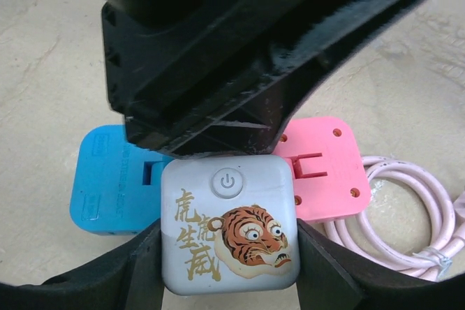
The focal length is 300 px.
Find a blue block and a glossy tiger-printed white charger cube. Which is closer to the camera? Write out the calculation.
Blue block: at (115, 192), depth ~ 16.6 cm
Glossy tiger-printed white charger cube: at (230, 251), depth ~ 11.9 cm
Depths: 11.9 < 16.6
Answer: glossy tiger-printed white charger cube
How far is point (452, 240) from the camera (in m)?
0.209
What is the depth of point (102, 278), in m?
0.077
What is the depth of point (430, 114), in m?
0.251
